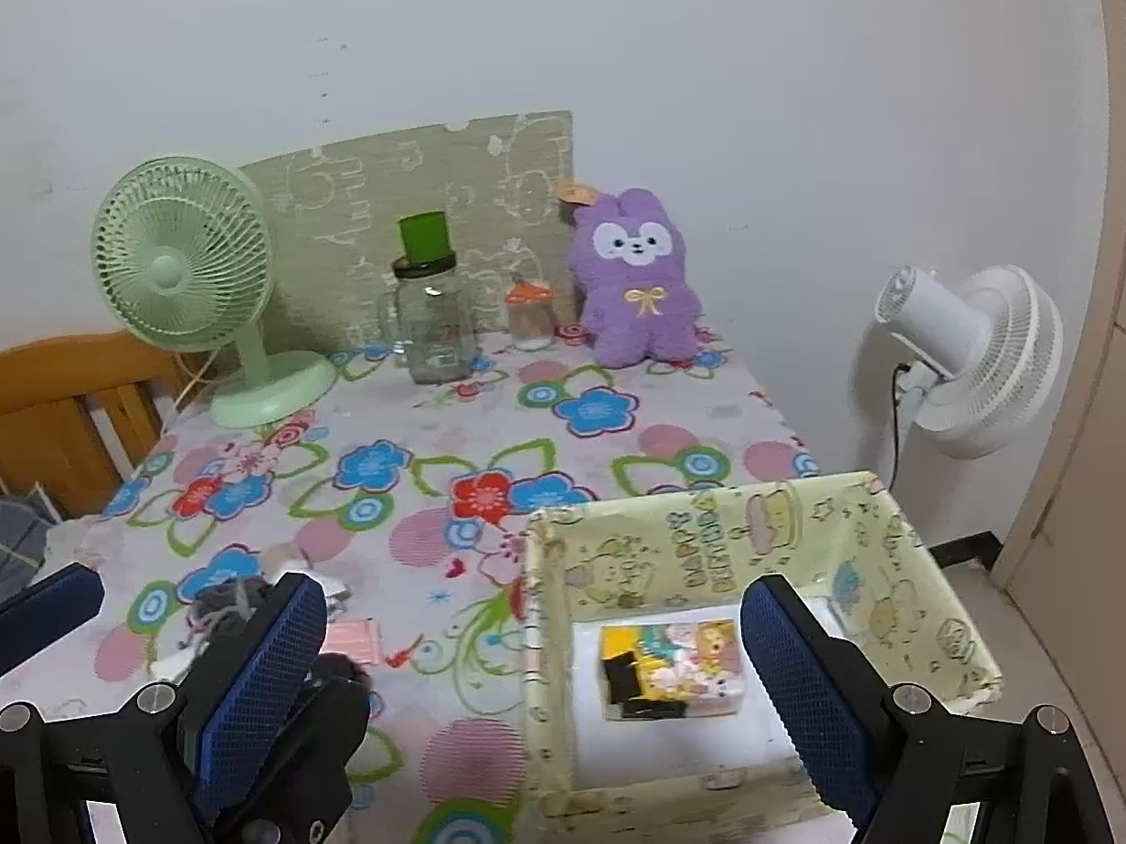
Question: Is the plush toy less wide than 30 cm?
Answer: yes

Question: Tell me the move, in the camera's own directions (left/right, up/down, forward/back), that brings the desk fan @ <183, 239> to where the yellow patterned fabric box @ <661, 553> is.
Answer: 40.3 cm right, 24.6 cm down, 15.4 cm back

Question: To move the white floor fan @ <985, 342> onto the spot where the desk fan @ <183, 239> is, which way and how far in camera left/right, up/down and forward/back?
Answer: 93.2 cm left, 6.9 cm up, 11.5 cm back

